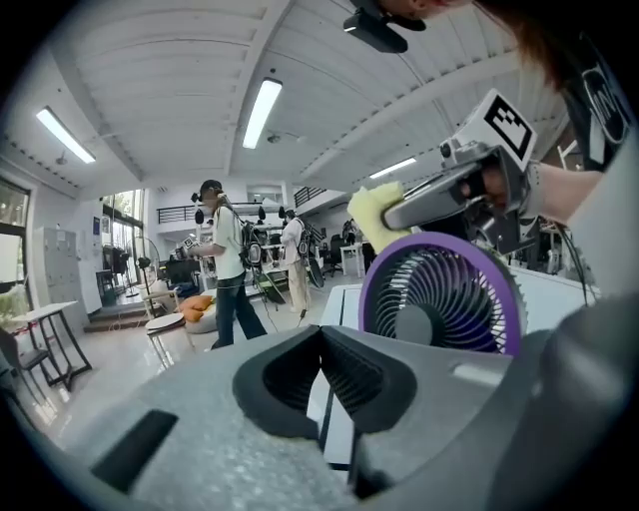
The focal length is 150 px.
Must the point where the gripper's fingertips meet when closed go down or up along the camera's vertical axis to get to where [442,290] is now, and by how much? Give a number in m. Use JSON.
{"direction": "up", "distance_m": 0.023}

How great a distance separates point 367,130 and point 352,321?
2.820 meters

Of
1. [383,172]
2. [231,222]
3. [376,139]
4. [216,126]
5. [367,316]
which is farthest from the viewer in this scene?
[383,172]

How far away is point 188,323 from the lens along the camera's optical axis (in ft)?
4.905

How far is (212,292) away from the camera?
2.140 metres

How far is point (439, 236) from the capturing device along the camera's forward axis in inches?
3.37

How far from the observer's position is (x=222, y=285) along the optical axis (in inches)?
41.71

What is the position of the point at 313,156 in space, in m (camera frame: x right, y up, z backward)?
(-0.142, 2.094, -3.001)

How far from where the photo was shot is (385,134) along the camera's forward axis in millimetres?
2296

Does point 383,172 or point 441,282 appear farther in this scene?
point 383,172

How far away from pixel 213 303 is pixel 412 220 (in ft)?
8.494

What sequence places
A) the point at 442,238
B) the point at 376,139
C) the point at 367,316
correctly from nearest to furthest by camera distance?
the point at 442,238
the point at 367,316
the point at 376,139

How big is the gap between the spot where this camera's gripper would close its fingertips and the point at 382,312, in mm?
75

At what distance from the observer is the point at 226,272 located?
41.91 inches

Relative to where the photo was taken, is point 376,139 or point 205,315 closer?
point 205,315

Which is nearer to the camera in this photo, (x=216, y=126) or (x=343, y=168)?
(x=216, y=126)

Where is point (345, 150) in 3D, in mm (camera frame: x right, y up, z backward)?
(520, 1986, -2619)

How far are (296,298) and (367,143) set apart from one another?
3.207 m

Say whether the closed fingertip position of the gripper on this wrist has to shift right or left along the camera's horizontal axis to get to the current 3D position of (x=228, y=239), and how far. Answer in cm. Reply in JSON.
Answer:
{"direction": "left", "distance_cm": 71.8}

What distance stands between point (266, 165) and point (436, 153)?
4.148 m

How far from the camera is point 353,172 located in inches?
154.98

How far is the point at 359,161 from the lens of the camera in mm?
3338

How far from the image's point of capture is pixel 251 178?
10.254 ft

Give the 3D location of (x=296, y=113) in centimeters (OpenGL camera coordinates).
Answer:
(-33.9, 200.0, -171.8)

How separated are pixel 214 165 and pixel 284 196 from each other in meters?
1.742

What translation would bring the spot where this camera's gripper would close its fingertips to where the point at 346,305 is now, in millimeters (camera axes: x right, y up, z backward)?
(69, -101, -294)

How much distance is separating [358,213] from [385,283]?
0.081m
